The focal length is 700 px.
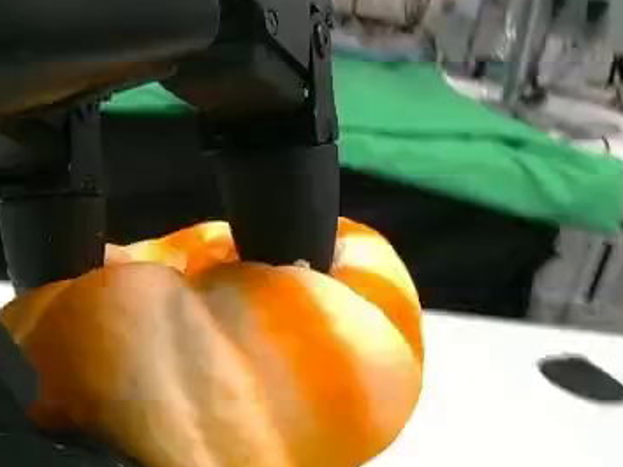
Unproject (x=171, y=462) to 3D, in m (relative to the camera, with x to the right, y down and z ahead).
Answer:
(-0.023, 0.038, 0.113)

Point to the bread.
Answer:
[231,381]

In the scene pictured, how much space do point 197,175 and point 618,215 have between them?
16.45 inches

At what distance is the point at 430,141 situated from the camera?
0.710m

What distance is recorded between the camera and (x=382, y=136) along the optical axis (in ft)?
2.290

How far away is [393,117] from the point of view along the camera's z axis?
2.488ft

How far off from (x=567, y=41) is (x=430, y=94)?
45.0 cm

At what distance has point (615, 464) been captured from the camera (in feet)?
1.300

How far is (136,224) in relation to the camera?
2.152ft

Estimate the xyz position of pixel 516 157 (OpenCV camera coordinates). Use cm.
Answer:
(20.3, -7.6, 72.3)

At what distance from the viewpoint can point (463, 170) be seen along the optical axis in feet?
2.281

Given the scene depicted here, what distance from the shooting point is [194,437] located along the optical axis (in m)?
0.113

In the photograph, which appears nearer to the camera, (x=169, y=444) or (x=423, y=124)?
(x=169, y=444)

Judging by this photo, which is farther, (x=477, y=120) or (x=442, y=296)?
(x=477, y=120)

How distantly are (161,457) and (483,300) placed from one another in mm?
657

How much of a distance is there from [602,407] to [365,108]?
0.421 meters

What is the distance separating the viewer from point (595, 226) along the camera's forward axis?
2.382 ft

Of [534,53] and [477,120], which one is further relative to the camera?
[534,53]
